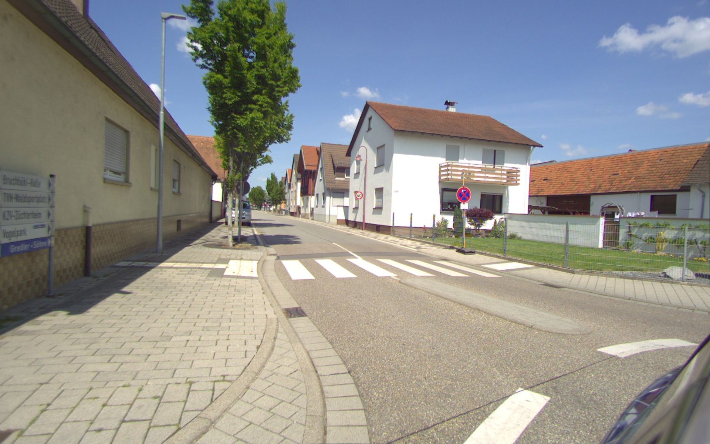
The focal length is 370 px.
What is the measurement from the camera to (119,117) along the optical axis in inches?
333

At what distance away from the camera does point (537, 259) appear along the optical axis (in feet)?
38.1

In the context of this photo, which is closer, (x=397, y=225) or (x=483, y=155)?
(x=397, y=225)

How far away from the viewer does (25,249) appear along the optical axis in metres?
4.79

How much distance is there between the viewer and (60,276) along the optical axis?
582 cm

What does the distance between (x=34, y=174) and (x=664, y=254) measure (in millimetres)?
17585

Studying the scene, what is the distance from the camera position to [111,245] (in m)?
7.98

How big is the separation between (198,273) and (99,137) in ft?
10.7

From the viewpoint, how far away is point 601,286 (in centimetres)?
828

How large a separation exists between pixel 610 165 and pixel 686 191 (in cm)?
634

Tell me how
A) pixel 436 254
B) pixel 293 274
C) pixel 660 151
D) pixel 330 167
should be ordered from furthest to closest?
pixel 330 167 → pixel 660 151 → pixel 436 254 → pixel 293 274

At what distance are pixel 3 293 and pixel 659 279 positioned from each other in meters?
12.3

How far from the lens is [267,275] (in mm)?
8433

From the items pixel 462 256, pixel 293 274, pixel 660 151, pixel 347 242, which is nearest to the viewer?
pixel 293 274

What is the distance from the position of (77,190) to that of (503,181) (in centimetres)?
2195

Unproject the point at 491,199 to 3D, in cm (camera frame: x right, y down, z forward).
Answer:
(1095, -133, 2854)

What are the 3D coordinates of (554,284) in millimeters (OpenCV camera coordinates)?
(4796, 1510, 8630)

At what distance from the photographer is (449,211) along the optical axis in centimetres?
2333

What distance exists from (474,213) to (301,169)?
41633 millimetres

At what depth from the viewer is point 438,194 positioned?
2312 centimetres

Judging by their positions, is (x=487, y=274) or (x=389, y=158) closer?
(x=487, y=274)

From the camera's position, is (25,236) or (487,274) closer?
(25,236)

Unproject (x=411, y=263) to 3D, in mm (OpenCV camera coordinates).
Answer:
(1767, 1281, 10661)
